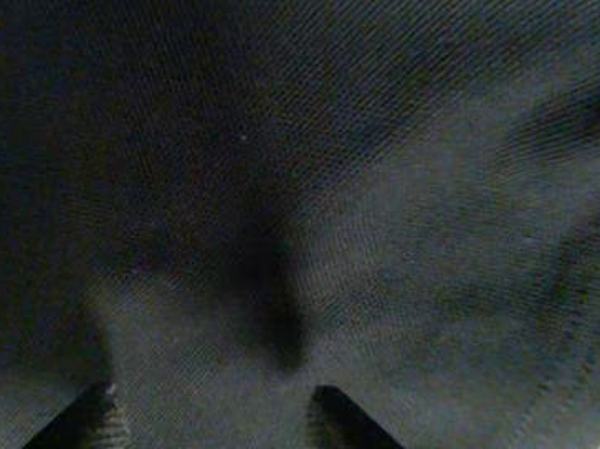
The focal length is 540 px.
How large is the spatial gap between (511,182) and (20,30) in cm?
8.5

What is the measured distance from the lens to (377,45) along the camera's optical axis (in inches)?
3.25

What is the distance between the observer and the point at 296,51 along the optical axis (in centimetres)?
8.2

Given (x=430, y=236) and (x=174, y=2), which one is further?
(x=430, y=236)

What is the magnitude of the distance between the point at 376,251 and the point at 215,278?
3.0 cm

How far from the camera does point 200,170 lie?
9.2cm

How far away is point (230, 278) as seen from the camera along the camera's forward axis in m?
0.101

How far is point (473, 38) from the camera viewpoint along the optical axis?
0.083m

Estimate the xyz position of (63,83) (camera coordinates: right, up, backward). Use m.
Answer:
(-0.039, 0.023, -0.083)

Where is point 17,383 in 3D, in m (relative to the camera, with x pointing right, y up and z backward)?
(-0.060, -0.034, -0.107)

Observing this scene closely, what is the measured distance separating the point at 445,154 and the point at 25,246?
77mm

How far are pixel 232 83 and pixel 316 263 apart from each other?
3.6 cm

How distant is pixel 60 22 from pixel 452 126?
0.064 meters

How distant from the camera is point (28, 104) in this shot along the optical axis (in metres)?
0.084

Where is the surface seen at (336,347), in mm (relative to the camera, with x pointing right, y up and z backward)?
(7, -24, -109)

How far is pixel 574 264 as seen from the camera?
10.2 centimetres

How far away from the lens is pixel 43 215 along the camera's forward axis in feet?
0.305

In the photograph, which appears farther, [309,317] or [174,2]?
[309,317]

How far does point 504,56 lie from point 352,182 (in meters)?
0.029

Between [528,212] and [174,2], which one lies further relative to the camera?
[528,212]

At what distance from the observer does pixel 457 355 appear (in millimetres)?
110
